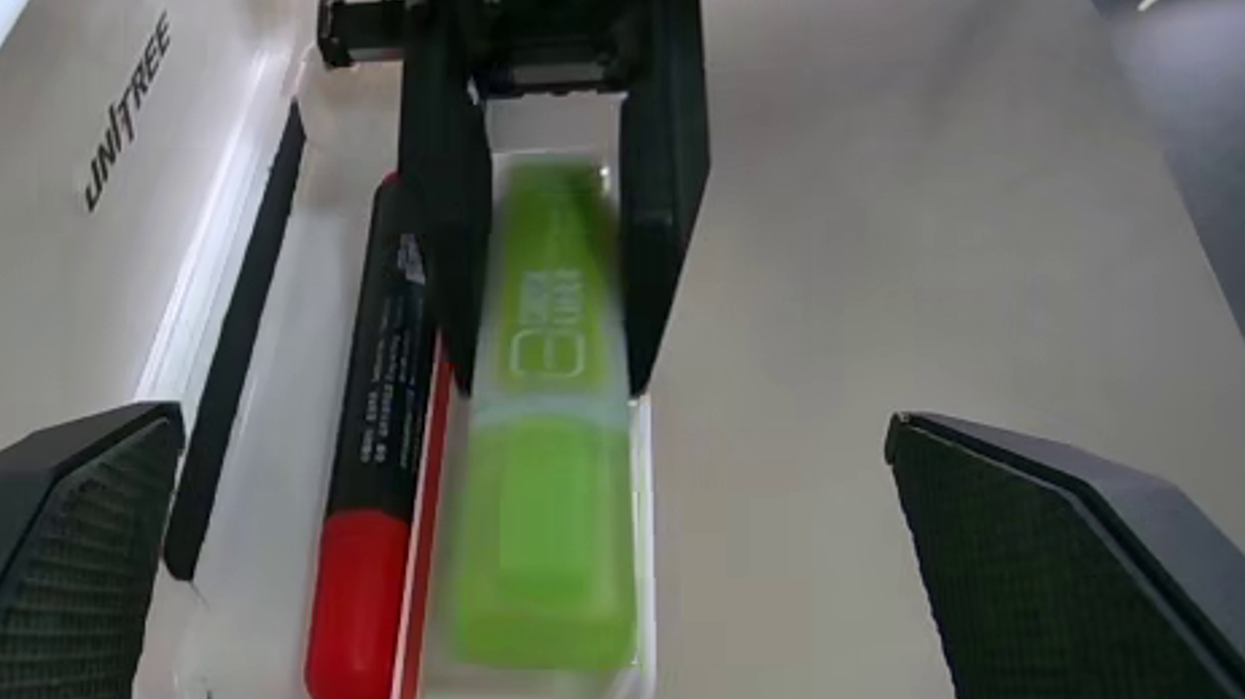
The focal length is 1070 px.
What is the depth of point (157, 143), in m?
0.208
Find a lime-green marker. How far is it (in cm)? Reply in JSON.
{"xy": [536, 423], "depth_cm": 16.7}
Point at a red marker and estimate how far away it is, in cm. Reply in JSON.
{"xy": [375, 533], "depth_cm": 18.3}
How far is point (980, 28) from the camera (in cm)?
26.9
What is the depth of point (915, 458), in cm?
9.9
